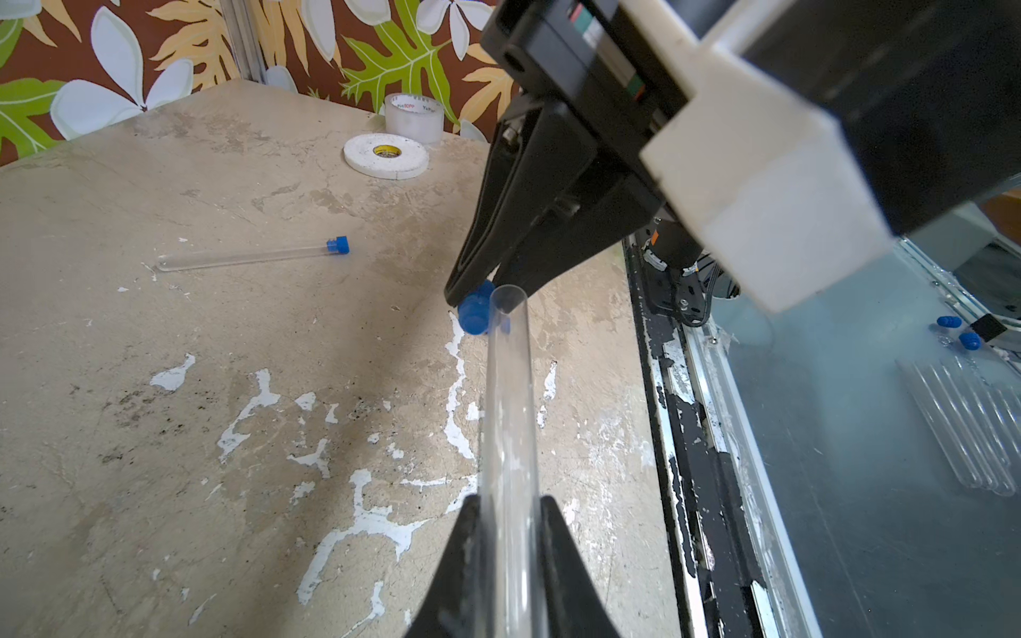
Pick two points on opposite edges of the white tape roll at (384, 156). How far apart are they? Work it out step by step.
Physical span: about 12.0 cm
Edge pixels: (343, 150), (427, 161)
Span in the image = sqrt((427 - 343)^2 + (161 - 150)^2) = 85 px
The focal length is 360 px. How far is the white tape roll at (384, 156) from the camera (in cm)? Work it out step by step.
Depth = focal length * physical span / span in the image = 360 * 12.0 / 85 = 50.8 cm
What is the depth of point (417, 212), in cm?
46.6
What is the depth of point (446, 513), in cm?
23.9
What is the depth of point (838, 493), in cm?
30.1
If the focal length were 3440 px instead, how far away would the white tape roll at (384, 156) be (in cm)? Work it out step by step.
Depth = focal length * physical span / span in the image = 3440 * 12.0 / 85 = 485.6 cm
